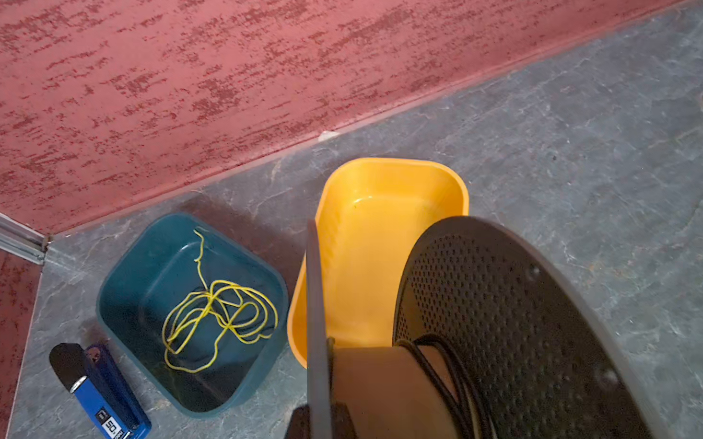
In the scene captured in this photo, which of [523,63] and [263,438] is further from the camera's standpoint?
[523,63]

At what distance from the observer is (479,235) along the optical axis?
12.5 centimetres

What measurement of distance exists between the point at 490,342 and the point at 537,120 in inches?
17.72

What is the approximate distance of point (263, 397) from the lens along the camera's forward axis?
0.35 m

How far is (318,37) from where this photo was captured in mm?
421

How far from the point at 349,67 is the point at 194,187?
0.30 m

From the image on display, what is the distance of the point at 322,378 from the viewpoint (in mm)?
78

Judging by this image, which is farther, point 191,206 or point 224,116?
point 191,206

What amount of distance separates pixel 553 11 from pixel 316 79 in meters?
0.35

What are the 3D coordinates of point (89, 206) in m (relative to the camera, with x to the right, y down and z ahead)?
(-0.462, -0.021, 0.527)

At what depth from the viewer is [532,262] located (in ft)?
0.33

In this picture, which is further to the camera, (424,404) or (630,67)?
(630,67)

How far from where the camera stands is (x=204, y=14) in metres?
0.36

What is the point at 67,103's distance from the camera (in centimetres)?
38.5

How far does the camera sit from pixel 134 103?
0.41m

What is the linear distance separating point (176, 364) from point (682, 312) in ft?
1.77

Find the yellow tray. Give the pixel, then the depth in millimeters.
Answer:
(380, 232), 429 millimeters

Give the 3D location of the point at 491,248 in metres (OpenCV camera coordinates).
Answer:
(0.048, 0.010, 0.118)
